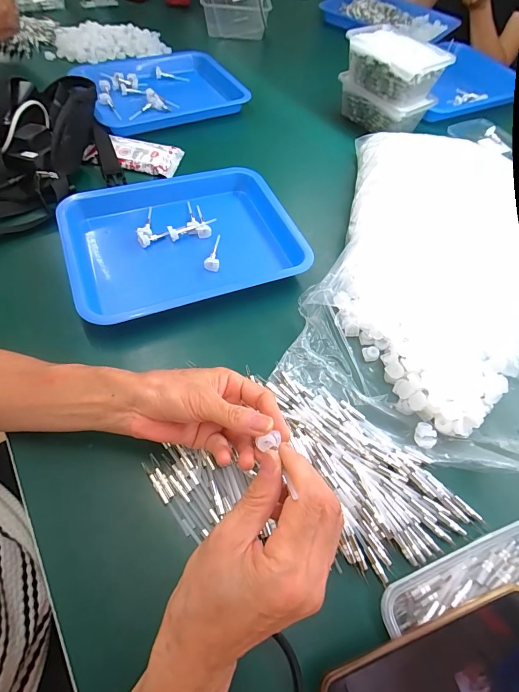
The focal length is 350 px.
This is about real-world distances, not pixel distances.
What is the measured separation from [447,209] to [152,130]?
504 mm

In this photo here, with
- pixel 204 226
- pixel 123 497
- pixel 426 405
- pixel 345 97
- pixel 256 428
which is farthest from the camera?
pixel 345 97

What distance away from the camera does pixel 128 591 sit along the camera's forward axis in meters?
0.268

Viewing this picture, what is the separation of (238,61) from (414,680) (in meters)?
1.177

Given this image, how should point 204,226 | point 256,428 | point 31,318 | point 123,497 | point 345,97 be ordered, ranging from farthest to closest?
point 345,97 → point 204,226 → point 31,318 → point 123,497 → point 256,428

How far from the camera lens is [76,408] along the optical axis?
0.281 meters

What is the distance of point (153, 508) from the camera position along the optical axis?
299mm

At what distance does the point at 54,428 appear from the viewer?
296 millimetres

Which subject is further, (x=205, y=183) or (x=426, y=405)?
(x=205, y=183)

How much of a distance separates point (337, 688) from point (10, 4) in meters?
1.044

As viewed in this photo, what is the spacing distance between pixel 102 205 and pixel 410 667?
567 mm

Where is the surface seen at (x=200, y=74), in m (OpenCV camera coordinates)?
(-0.122, -0.562, 0.718)

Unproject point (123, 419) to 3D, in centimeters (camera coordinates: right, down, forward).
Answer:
(-10.8, 5.8, 27.5)

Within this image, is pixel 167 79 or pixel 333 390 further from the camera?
pixel 167 79

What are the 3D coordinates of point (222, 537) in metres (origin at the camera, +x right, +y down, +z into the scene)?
(-0.021, 0.109, 0.198)

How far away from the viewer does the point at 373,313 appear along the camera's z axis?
419 mm

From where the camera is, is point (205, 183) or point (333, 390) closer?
point (333, 390)

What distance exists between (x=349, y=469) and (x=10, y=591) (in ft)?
1.028

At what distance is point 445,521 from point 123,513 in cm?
28.4

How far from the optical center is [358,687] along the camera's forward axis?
0.220 metres

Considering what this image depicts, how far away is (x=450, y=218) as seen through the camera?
18.95 inches

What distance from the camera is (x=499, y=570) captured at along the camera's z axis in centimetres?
27.5

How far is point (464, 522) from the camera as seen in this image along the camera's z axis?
313 millimetres
